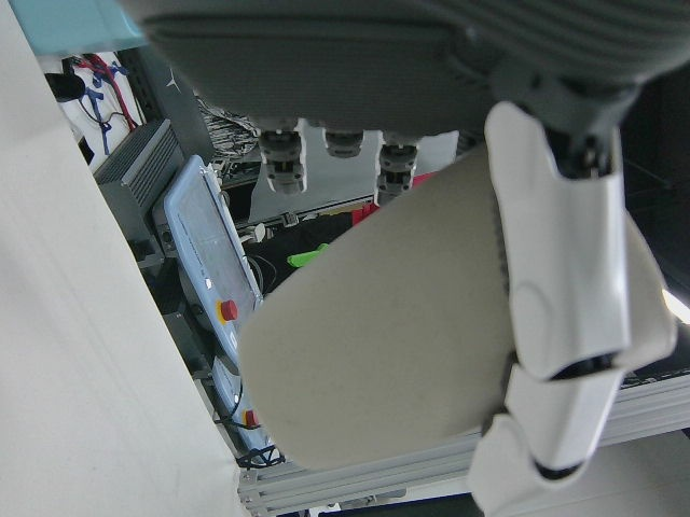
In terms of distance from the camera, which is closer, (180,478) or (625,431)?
(180,478)

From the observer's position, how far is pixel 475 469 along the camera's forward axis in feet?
0.370

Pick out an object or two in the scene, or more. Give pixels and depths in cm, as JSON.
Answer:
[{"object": "beige cup wall", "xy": [377, 334], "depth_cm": 11.1}]

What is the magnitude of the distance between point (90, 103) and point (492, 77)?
708mm

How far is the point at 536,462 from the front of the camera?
0.311 ft

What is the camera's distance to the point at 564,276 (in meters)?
0.076

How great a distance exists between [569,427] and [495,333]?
0.024 m

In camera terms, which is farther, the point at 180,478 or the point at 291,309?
the point at 180,478

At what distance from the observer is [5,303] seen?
33.0 centimetres

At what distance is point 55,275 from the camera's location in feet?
1.267

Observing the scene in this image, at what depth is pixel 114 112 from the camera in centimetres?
72.7

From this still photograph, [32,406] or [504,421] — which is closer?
[504,421]

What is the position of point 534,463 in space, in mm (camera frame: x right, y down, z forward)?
(36, 39, 95)

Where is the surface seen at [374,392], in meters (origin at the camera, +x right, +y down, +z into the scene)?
(0.006, 0.031, 0.112)

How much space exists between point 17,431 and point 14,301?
8.6 cm

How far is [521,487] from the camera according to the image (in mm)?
97

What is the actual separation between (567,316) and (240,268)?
82.3 cm

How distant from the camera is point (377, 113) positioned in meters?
0.089
